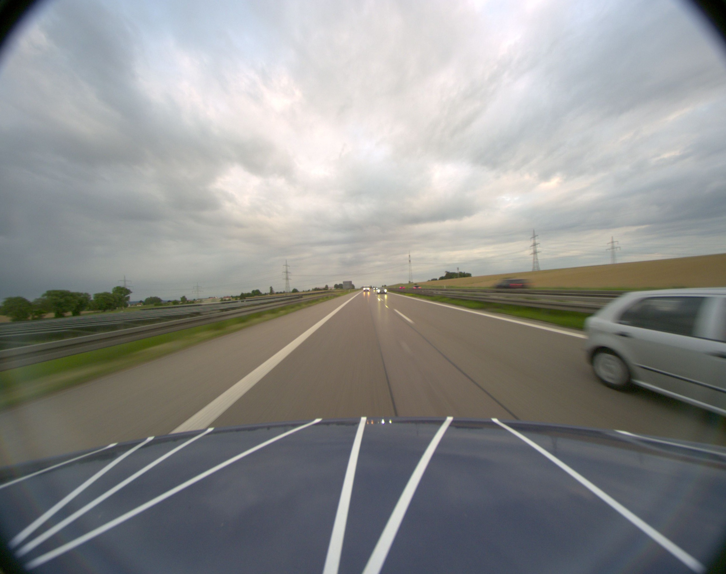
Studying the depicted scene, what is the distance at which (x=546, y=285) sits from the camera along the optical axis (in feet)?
79.8

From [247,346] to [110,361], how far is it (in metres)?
2.93

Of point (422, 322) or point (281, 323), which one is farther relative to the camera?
point (281, 323)

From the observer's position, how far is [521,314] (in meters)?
5.84

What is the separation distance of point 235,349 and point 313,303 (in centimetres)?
1874

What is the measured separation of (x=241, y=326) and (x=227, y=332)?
4.58 ft

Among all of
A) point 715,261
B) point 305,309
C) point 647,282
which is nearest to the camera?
point 305,309

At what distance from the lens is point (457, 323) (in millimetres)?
10738

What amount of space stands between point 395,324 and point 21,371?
377 inches

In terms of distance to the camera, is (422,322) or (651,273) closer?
(422,322)

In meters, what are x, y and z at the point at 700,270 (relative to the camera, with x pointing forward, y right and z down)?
(51.45, 67.78, -3.99)

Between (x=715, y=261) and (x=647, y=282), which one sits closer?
(x=647, y=282)

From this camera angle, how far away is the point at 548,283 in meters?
24.4

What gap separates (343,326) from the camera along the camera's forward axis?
10931 mm

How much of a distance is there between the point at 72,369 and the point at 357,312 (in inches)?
478

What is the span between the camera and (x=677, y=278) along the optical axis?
4493 centimetres

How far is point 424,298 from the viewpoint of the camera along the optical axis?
3050 centimetres

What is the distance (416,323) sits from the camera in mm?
11284

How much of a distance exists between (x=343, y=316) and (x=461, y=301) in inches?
452

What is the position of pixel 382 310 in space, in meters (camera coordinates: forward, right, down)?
(17.32, 1.23, 1.43)

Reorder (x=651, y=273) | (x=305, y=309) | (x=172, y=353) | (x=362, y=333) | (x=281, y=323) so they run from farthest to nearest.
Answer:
(x=651, y=273) → (x=305, y=309) → (x=281, y=323) → (x=362, y=333) → (x=172, y=353)

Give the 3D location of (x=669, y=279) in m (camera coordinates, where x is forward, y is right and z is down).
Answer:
(44.26, 52.98, -1.80)

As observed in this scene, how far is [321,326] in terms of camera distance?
11.0 m
